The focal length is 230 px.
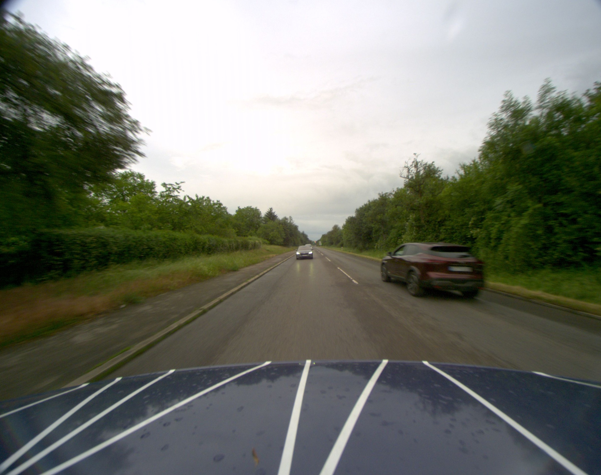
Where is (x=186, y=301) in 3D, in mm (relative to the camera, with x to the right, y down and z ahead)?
(-3331, 1900, 6768)

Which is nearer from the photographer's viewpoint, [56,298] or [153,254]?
[56,298]

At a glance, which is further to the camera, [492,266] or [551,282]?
[551,282]

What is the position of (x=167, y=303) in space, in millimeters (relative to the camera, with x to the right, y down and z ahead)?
(-3739, 1876, 6478)

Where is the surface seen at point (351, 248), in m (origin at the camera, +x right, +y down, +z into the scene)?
(12.06, 2.58, 52.58)

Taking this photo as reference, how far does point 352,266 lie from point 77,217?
1511 centimetres

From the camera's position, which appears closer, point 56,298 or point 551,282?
point 56,298

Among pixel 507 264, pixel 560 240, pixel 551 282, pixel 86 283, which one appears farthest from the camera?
pixel 560 240

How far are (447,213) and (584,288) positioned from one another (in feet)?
34.1

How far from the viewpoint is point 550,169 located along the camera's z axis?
9523 millimetres

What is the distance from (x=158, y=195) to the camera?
924 inches

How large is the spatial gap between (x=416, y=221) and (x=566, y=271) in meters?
12.0

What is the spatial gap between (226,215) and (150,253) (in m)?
24.6

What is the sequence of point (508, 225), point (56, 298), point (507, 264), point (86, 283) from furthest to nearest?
point (508, 225)
point (86, 283)
point (56, 298)
point (507, 264)

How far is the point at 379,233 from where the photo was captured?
113 ft

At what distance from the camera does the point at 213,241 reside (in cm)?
1928

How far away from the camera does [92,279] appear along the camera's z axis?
787cm

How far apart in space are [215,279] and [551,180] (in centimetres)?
1721

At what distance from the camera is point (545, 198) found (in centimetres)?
1053

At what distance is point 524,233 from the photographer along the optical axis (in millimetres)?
9263

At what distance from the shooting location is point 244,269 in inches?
590

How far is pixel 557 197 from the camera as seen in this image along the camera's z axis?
9209 millimetres

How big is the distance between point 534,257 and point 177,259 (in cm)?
1771
